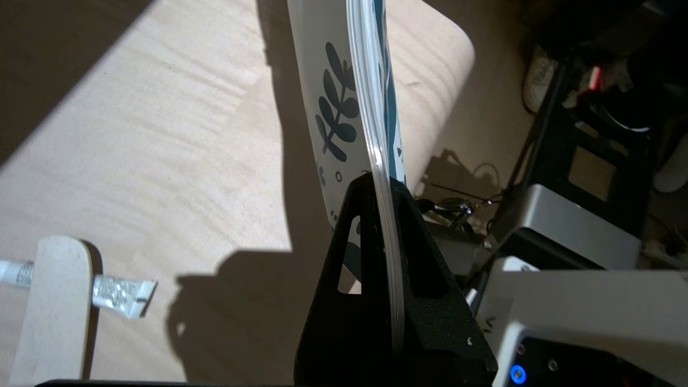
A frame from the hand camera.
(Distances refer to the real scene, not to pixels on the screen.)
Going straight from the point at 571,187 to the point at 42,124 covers 447 millimeters.
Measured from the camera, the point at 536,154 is 385 millimeters away.
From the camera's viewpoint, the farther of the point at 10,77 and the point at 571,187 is the point at 571,187.
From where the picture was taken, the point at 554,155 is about 388 millimeters away.
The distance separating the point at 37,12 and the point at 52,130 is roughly 69 millimeters.
